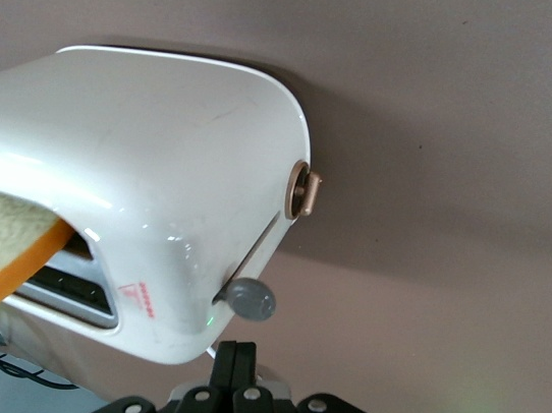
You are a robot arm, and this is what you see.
1. whether the tan dial seen at (301, 192) is farther from the viewer than the toaster button seen at (252, 299)
Write 1 for yes and 0 for no.
1
2. whether point (89, 239) is farther from the viewer than point (519, 280)
Write 1 for yes and 0 for no.
0
3. whether point (499, 174) is farther from the viewer than point (491, 331)
Write 1 for yes and 0 for no.
0
4. whether point (548, 15) is farther from the viewer than point (438, 332)
Write 1 for yes and 0 for no.
0
5. If I drew a straight line from the toaster button seen at (252, 299) to point (519, 280), how long would it be (inches)?
Around 8.4 inches.
6. Compute the depth of point (341, 382) in camera coordinates. Report lengths in inches.
Around 16.8 inches.
7. Can you estimate how far point (341, 382) is from the tan dial seen at (301, 192) (inches)?
Around 10.7 inches.
